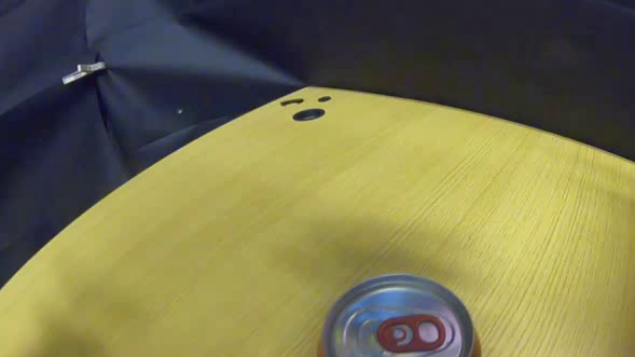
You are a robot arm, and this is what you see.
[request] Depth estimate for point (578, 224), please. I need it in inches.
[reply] That's 10.1 in.
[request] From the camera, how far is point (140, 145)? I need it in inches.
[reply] Close to 32.4 in.
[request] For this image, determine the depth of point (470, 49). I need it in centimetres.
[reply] About 40.9 cm from the camera.
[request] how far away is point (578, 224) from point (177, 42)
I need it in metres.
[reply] About 0.757 m, straight-line.
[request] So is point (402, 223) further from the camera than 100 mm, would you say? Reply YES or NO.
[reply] YES
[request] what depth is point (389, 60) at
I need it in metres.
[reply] Point (389, 60) sits about 0.526 m away.
